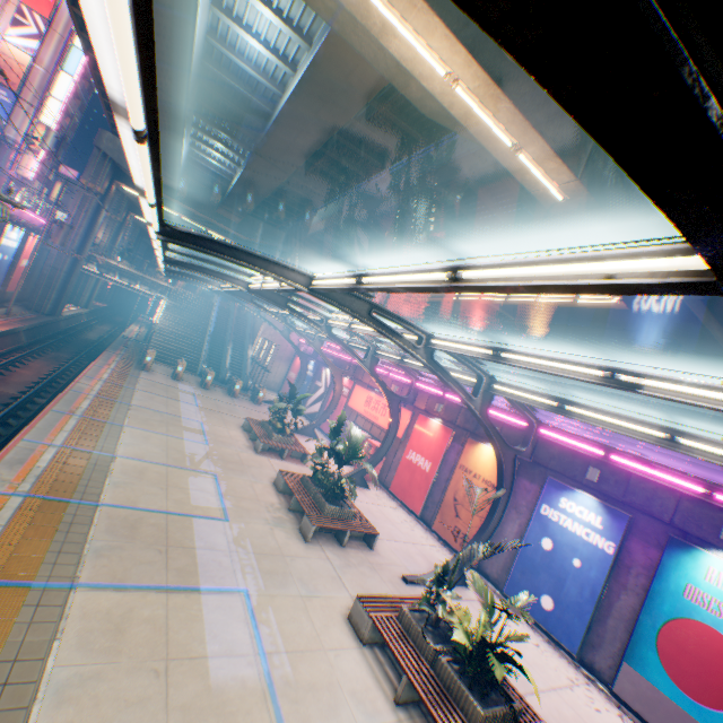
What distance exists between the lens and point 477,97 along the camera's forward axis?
8.42 meters

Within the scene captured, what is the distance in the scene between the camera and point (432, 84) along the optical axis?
8562 mm

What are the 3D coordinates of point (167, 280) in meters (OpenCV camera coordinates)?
(-19.41, -8.09, 36.22)

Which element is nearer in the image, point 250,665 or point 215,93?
point 250,665

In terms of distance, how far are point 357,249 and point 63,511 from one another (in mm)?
27548

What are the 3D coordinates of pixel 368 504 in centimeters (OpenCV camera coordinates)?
(33, 650, 1644)

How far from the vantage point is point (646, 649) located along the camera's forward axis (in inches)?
363

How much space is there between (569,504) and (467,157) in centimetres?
1490

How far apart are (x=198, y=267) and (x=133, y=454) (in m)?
6.90

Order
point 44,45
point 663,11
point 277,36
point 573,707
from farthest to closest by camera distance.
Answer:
point 44,45 → point 277,36 → point 573,707 → point 663,11

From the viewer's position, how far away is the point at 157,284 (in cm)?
3584

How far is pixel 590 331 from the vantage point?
34719 millimetres

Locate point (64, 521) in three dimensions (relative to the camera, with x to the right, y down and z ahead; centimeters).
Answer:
(-650, 350, 792)

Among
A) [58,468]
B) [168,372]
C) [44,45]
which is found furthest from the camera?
[44,45]

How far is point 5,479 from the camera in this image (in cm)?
847

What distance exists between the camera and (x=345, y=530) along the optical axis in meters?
11.8

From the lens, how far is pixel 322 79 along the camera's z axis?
39.1ft

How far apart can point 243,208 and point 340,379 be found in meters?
16.1

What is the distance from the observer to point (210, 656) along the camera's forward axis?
6.17 meters

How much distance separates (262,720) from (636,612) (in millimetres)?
9941

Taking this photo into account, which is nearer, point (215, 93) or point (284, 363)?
point (215, 93)

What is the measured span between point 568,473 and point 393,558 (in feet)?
21.7

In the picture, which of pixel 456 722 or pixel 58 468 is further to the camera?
pixel 58 468
